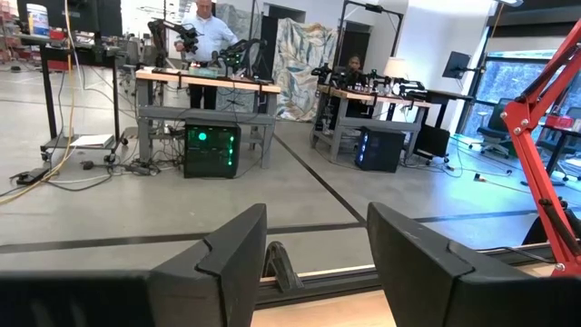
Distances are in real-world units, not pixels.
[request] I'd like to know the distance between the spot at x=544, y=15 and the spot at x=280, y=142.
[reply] Around 12.4 feet.
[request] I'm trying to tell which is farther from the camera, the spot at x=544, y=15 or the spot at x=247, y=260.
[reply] The spot at x=544, y=15.
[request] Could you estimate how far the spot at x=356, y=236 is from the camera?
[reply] Around 6.7 feet.
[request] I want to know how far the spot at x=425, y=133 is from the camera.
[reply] Around 11.5 feet.
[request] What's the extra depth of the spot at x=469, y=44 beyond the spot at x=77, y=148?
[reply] Around 4.7 feet.
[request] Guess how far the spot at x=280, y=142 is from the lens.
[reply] Around 13.3 feet.
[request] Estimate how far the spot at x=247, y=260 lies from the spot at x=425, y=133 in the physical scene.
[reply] Around 12.5 feet.
